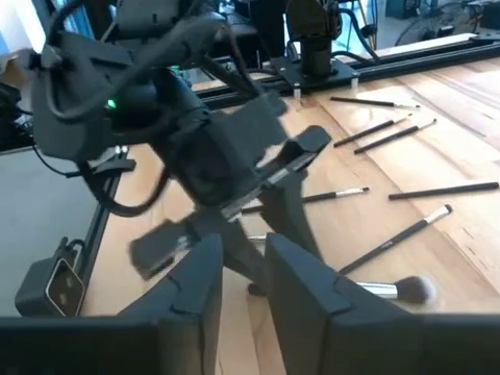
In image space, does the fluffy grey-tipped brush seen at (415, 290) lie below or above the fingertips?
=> below
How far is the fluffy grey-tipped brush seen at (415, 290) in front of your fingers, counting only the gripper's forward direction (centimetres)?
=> 11.7 cm
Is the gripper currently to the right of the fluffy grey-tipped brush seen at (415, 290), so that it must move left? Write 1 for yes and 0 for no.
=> 0
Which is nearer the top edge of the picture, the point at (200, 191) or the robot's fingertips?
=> the point at (200, 191)
